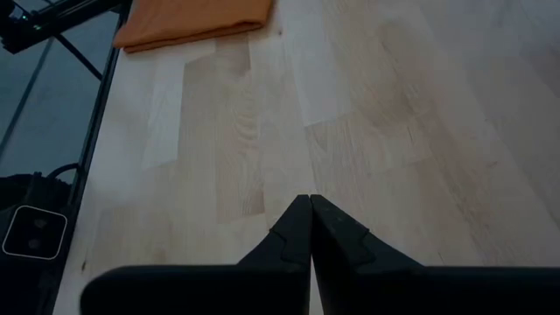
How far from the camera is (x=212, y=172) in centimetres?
25.7

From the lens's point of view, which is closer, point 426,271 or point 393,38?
point 426,271

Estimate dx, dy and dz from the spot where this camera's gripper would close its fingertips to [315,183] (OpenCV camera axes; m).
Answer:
(0.014, 0.000, 0.110)

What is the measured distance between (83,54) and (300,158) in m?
0.440

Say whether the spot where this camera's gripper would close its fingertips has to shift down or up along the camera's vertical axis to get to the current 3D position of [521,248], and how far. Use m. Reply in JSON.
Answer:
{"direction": "down", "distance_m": 0.032}

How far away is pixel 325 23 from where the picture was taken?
0.301 meters

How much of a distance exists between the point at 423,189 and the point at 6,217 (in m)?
0.331

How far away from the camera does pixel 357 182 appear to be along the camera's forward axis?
0.208 m

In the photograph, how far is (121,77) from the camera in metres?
0.387

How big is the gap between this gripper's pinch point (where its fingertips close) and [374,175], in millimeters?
113

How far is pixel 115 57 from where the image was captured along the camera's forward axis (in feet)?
1.371

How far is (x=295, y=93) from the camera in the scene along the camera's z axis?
26.9 centimetres

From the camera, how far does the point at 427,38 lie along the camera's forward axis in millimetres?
248

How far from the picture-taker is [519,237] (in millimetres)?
161

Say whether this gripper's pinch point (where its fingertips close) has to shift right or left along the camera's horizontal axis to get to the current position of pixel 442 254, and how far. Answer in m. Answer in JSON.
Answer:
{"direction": "right", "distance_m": 0.086}

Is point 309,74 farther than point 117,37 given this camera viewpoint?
No

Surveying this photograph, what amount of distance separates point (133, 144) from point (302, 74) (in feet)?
0.653

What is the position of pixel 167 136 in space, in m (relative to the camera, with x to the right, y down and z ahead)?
(-0.122, -0.024, 0.300)

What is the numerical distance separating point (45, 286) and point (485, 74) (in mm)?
413

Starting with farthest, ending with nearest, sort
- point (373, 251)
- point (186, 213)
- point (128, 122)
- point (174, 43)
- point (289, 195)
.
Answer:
1. point (174, 43)
2. point (128, 122)
3. point (186, 213)
4. point (289, 195)
5. point (373, 251)

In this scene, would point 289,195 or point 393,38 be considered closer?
point 289,195

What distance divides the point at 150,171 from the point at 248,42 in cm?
18.0

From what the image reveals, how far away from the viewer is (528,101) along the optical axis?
19.5 cm

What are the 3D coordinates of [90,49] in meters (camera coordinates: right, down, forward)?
(-0.314, -0.178, 0.457)

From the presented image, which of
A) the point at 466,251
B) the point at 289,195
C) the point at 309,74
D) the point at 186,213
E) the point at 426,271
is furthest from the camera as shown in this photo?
the point at 309,74

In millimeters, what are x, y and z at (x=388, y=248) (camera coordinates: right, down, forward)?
(24, 21, 65)

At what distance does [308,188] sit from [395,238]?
71 mm
